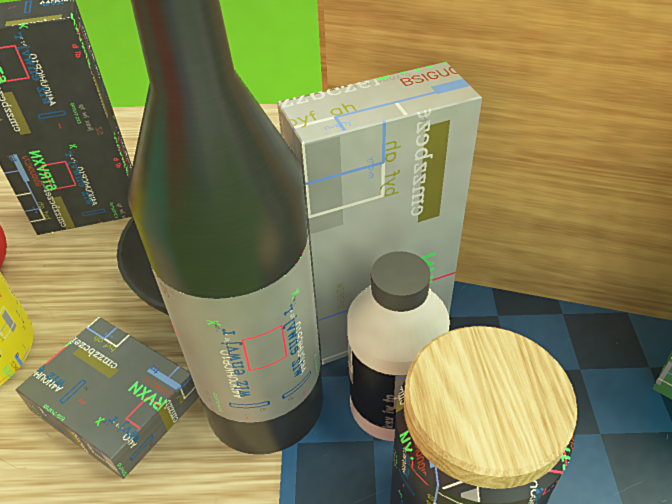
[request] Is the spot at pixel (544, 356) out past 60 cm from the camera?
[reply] No
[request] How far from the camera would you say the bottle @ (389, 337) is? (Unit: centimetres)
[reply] 32.5 cm
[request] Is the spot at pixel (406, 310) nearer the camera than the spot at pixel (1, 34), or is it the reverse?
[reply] The spot at pixel (406, 310)
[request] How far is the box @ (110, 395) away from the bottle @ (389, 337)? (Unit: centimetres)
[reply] 18.4 cm
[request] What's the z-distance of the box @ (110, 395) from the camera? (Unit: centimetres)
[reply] 39.3 cm
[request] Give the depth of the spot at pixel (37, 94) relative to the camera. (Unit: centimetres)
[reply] 44.9 cm
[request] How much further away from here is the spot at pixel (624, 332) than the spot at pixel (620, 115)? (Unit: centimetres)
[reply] 9.4 cm
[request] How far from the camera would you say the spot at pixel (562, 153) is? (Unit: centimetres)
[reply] 37.4 cm
